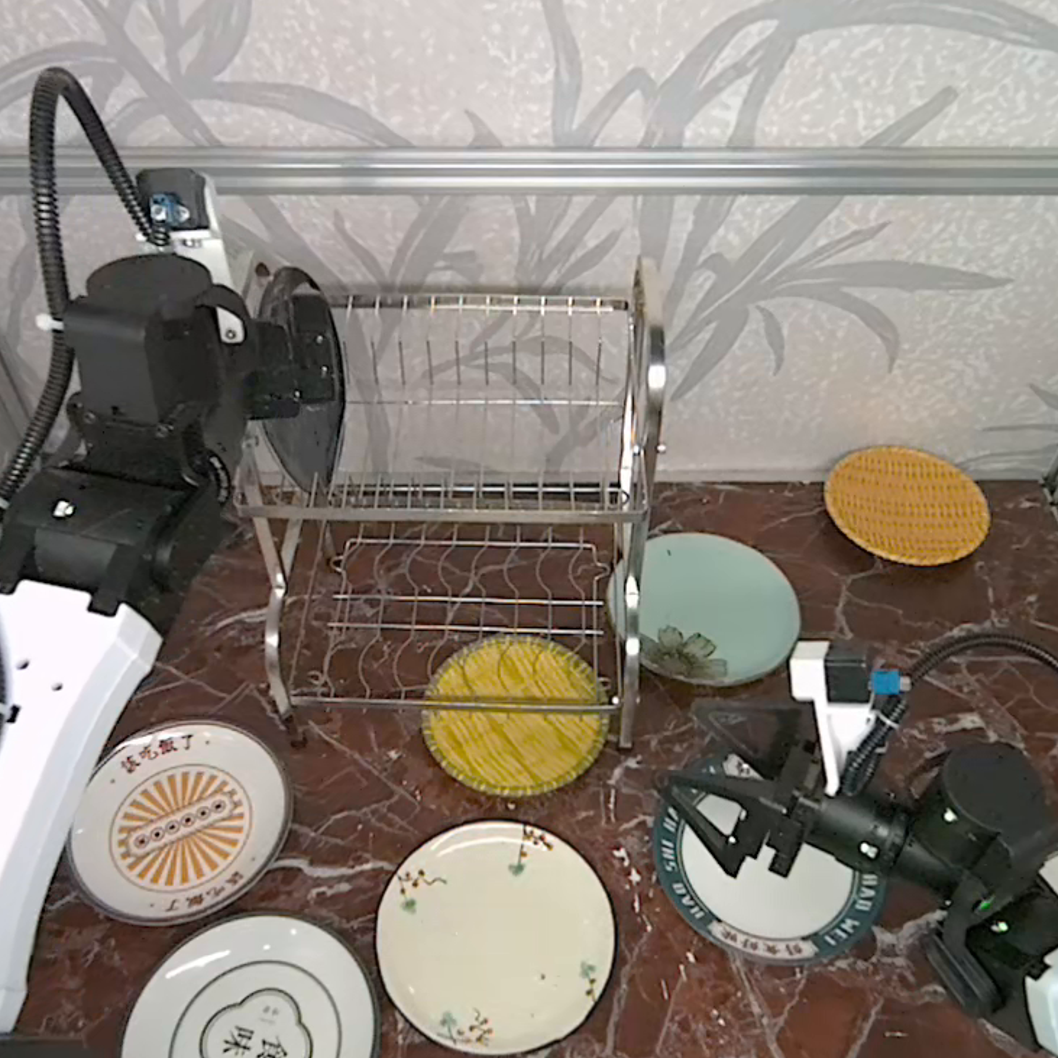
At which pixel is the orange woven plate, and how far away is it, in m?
(892, 501), 1.231 m
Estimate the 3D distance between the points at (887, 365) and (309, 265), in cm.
63.6
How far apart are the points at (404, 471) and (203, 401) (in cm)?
77.7
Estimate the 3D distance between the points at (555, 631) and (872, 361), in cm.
47.7
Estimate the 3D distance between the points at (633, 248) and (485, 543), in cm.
33.4
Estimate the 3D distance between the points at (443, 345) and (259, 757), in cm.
47.1
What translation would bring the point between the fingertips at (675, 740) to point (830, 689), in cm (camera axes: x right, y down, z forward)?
8.5, -4.3, -7.4
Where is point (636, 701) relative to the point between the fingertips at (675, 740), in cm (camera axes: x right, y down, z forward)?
-0.1, -0.1, 22.4
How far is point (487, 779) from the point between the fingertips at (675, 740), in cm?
28.9
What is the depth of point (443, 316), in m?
1.13
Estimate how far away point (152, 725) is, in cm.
101.6
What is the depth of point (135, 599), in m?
0.47
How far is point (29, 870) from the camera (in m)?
0.45
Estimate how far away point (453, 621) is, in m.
1.13
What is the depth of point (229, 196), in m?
1.00
